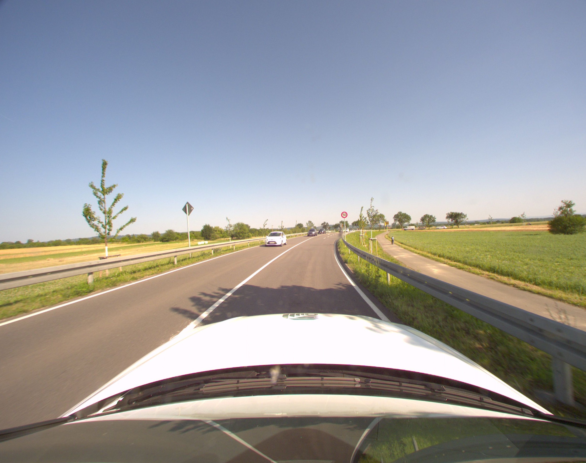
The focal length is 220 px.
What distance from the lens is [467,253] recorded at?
68.3 feet

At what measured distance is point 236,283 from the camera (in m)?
6.31

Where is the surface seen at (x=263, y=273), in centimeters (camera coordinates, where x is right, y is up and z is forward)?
(-118, -151, 768)

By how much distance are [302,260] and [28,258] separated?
276 feet

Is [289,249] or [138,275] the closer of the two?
[138,275]

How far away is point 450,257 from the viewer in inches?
801

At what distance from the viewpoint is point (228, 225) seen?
2475 centimetres

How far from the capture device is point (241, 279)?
6774 mm

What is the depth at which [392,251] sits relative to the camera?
93.3 feet

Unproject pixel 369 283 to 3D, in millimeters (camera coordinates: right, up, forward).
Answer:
(1983, -1434, 5999)

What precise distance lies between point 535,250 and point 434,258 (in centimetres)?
806

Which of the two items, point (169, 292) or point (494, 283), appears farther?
point (494, 283)

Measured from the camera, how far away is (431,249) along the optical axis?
88.6 feet

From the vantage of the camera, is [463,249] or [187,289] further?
[463,249]

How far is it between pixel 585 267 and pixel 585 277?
10.9ft

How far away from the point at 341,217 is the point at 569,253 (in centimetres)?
1745

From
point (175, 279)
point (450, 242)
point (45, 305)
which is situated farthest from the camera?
point (450, 242)

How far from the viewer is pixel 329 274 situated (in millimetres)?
7691

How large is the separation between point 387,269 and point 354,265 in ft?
11.7

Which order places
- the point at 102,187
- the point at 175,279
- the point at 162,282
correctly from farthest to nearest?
the point at 102,187 → the point at 175,279 → the point at 162,282

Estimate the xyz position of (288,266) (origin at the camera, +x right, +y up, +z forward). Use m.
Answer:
(-0.37, -1.51, 9.20)

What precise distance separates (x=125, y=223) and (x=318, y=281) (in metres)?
9.95

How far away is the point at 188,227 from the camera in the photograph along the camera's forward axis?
493 inches
